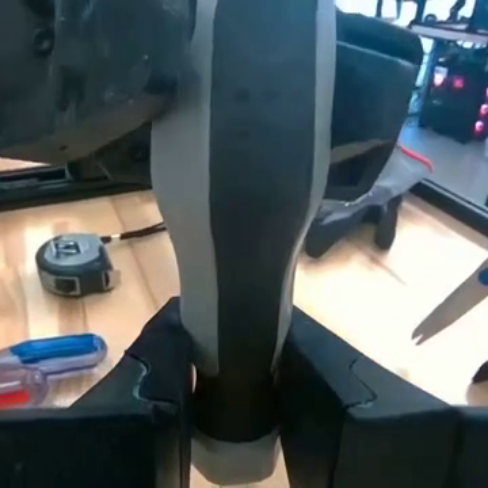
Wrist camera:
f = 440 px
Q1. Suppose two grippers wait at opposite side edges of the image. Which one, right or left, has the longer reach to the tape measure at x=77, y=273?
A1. right

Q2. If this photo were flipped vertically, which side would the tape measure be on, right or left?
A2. left

